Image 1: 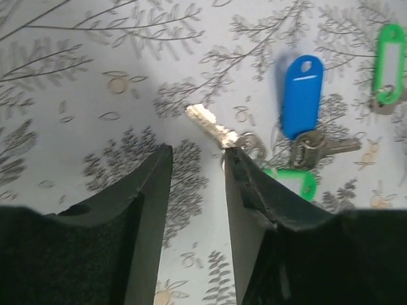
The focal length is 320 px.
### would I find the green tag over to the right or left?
right

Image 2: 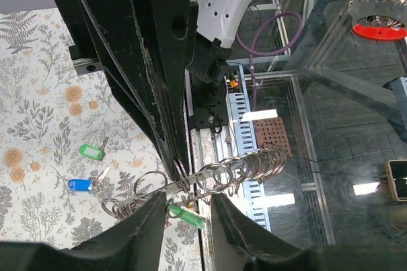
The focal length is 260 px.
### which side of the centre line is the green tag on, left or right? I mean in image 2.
left

